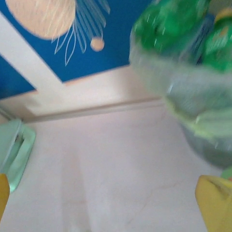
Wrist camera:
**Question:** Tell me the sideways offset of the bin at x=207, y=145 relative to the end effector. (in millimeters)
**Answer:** 171 millimeters to the right

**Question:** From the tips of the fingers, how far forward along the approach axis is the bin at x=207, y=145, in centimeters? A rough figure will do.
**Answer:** 18 centimeters

